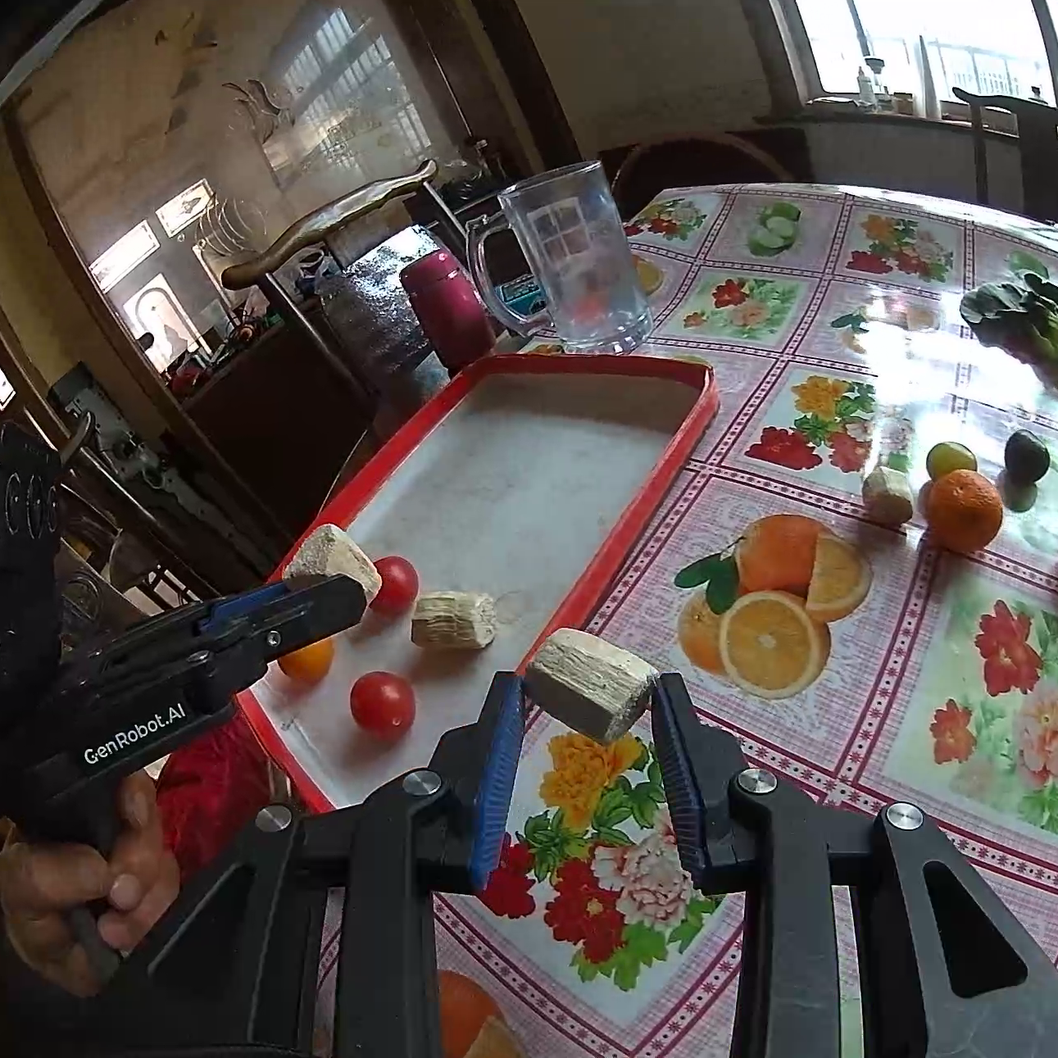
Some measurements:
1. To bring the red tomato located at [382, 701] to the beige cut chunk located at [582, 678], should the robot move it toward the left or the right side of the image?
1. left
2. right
2
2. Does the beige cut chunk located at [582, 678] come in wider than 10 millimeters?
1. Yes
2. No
1
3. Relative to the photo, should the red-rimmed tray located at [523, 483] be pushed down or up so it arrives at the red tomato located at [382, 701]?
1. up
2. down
2
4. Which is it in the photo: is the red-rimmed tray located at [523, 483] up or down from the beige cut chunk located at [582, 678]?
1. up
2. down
1
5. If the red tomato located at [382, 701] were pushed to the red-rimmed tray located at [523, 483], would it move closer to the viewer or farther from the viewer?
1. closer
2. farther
2
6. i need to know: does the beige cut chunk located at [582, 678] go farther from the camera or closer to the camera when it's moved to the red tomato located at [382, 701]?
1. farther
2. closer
1
